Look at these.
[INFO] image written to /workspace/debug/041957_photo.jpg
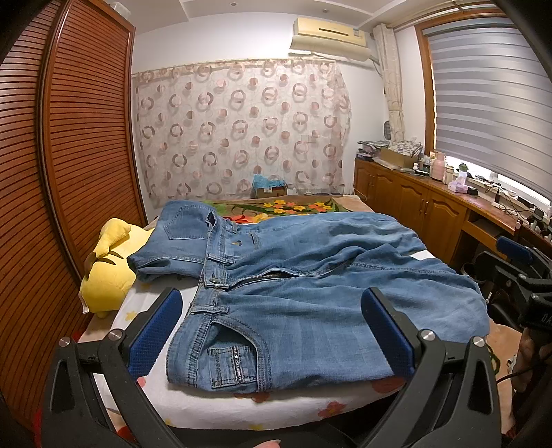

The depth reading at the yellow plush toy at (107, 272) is 474mm.
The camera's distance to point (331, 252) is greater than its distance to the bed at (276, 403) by 216mm.
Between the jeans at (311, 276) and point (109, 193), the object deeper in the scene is point (109, 193).
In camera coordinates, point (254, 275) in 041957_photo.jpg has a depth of 362mm.
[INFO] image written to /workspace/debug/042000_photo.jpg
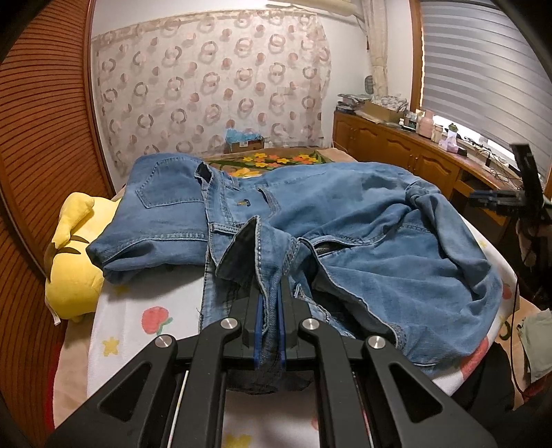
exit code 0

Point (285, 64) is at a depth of 1569mm.
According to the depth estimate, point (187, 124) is 1694mm from the camera.
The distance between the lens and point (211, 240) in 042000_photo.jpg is 234mm.
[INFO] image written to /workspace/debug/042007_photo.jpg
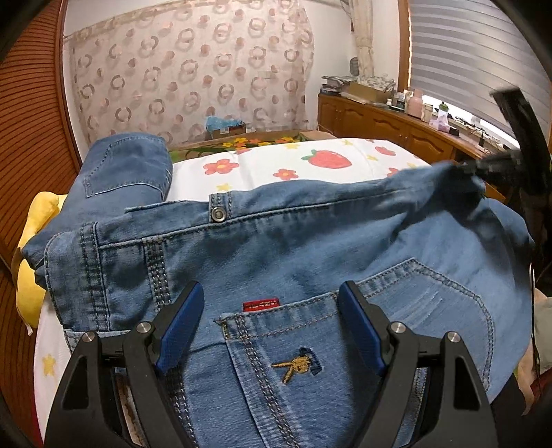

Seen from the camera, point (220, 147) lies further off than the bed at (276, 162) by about 847mm.
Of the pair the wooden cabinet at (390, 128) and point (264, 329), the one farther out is the wooden cabinet at (390, 128).
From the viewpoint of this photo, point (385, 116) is 1264mm away.
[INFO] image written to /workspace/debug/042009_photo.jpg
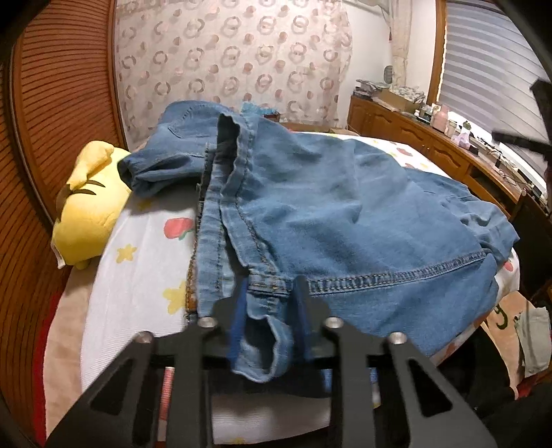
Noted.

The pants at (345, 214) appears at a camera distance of 169mm.
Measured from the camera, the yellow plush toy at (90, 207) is 339mm away.
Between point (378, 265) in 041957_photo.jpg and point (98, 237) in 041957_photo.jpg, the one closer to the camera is point (378, 265) in 041957_photo.jpg.
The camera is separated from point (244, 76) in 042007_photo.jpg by 1552mm.
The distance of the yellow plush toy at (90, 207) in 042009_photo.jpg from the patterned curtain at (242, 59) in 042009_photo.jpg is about 1885mm.
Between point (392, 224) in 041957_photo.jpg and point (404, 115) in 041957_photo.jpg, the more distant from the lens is point (404, 115) in 041957_photo.jpg.
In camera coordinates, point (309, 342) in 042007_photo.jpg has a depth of 98mm.
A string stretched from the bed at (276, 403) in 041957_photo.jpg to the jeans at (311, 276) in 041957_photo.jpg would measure 211mm.
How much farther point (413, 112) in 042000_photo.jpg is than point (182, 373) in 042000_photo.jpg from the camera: 1354mm.
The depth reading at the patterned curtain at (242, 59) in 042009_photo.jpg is 1463mm.
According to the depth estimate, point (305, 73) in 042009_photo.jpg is 1632mm from the camera.
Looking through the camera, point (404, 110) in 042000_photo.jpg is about 1430mm away.
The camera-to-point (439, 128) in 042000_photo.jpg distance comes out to 1126mm.
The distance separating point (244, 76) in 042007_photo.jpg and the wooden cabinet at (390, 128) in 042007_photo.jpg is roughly 1307mm.
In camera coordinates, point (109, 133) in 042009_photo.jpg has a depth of 779mm.
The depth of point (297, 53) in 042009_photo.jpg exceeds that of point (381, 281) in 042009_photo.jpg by 1356mm.
